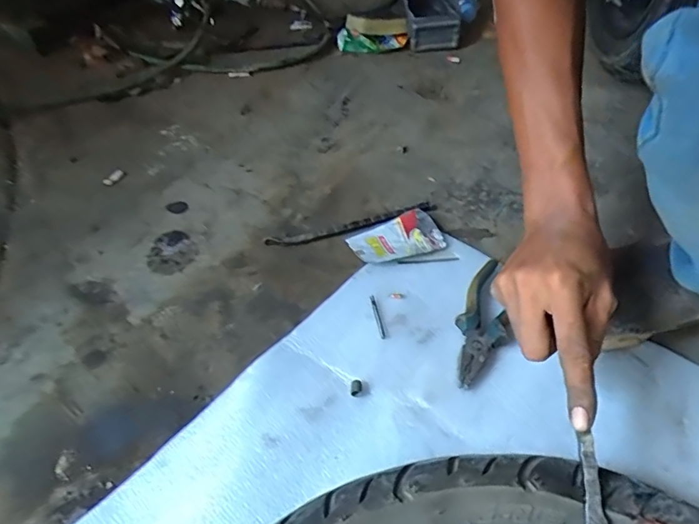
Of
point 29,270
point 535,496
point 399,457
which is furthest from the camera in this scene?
point 29,270

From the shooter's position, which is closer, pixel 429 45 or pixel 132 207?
pixel 132 207

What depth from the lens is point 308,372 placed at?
0.427m

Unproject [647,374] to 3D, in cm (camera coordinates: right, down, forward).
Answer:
(27.7, 10.5, 43.0)

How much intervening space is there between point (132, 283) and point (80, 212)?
0.137 meters

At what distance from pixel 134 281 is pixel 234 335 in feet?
0.461

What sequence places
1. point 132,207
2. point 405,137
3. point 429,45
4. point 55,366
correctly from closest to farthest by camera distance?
1. point 55,366
2. point 132,207
3. point 405,137
4. point 429,45

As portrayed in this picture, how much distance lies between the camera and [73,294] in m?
0.488

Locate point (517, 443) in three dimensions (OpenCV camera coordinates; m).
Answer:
(0.140, 0.151, 0.384)

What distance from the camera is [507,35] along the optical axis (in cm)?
39.9

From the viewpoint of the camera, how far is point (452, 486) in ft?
0.914

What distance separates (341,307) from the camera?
0.479 meters

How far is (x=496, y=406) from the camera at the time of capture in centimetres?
41.2

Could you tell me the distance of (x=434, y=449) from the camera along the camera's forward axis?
383mm

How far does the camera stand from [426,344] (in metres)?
0.457

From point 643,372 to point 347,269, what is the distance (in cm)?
30.5

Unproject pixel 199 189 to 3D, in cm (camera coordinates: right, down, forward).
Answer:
(-19.8, -9.6, 61.0)

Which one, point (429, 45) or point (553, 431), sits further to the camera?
point (429, 45)

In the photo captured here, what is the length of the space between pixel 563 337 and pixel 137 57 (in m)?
0.807

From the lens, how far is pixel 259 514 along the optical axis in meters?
0.345

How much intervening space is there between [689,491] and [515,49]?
38.3 centimetres

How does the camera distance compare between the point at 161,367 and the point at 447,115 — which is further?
the point at 447,115

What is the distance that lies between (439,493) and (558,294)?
155mm
